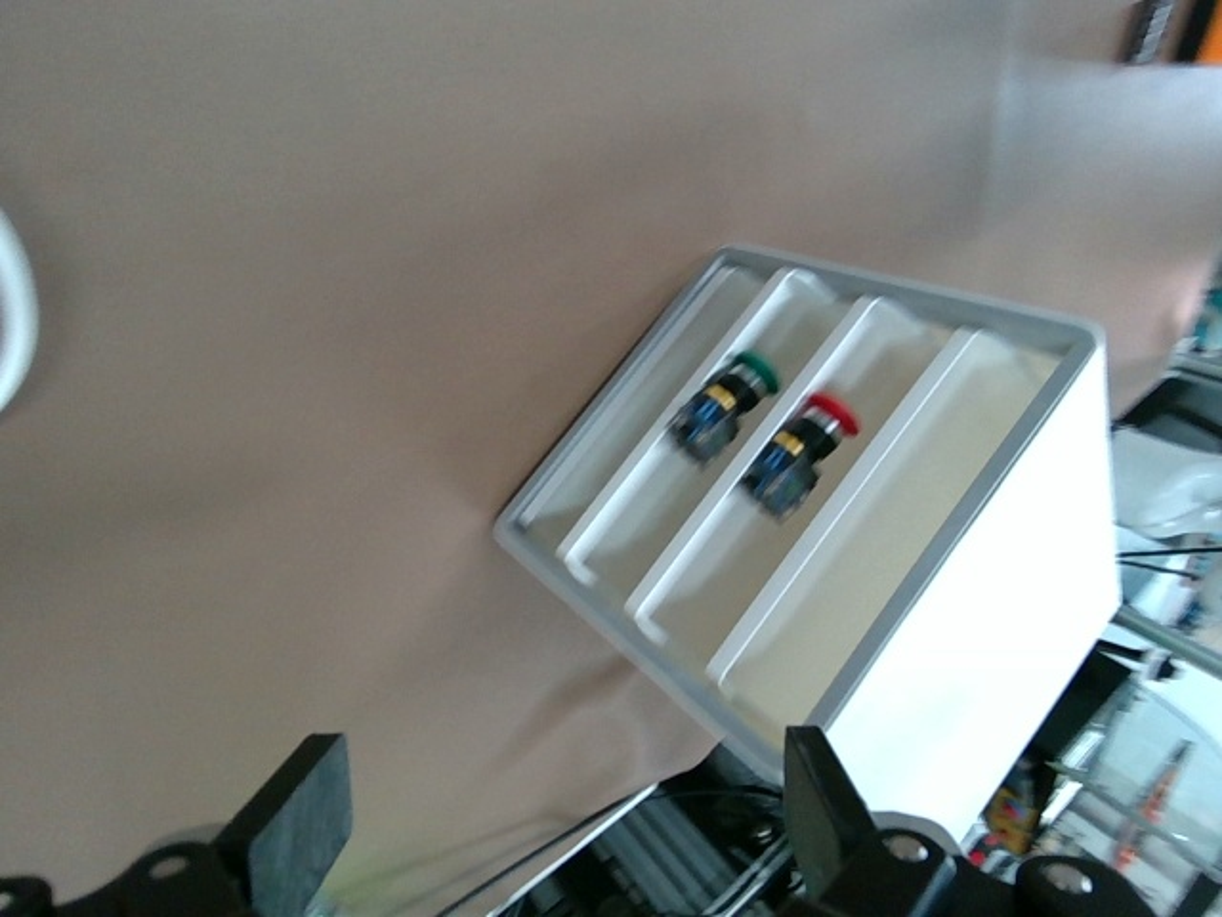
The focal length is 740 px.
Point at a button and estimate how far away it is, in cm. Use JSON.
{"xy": [802, 442], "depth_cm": 44.8}
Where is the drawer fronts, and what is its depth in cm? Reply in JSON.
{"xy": [982, 606], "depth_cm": 40.7}
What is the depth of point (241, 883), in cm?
11.1
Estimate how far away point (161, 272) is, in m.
0.365
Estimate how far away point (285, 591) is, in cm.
47.2
